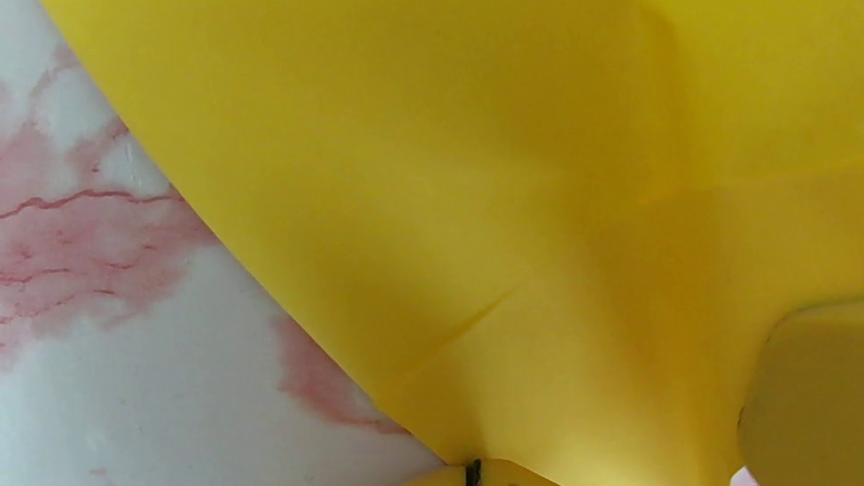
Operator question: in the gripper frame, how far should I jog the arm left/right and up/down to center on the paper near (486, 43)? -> right: 0.008 m / up: 0.065 m
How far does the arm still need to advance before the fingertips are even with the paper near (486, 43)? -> 0.012 m
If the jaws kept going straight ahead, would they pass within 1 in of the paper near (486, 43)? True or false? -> false
